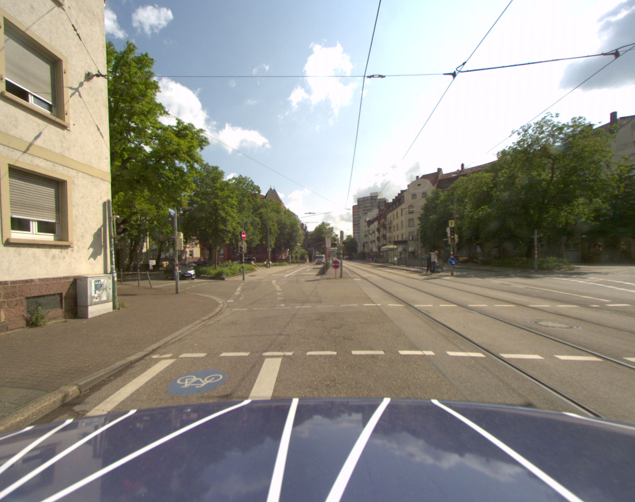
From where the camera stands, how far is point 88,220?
7018 mm

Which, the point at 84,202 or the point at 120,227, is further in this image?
the point at 120,227

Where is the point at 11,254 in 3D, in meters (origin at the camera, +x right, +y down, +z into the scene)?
(-6.43, 0.08, 5.15)

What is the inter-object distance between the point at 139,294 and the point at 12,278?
8607mm

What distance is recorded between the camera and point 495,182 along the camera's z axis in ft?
97.3

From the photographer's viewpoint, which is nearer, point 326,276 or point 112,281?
point 112,281

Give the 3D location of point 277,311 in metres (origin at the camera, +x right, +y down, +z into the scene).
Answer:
(-1.35, 1.96, 8.61)

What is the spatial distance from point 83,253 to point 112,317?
192cm

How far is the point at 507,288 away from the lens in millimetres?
12482

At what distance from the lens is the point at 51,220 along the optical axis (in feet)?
20.1

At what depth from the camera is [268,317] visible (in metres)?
7.68

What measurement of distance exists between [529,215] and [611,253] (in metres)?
26.6

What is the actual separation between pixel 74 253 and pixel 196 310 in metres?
3.85

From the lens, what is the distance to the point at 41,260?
5.75 meters

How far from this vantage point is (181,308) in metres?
9.11

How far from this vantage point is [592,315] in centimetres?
732

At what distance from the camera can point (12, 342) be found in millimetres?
4816

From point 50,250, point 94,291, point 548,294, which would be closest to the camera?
point 50,250

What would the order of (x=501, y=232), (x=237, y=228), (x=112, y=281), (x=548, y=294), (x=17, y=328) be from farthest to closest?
(x=501, y=232)
(x=237, y=228)
(x=548, y=294)
(x=112, y=281)
(x=17, y=328)

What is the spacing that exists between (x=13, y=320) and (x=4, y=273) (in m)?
0.98

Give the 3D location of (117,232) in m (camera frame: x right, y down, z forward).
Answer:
(-5.83, -0.53, 7.42)

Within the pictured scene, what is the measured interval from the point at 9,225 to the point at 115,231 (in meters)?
2.17
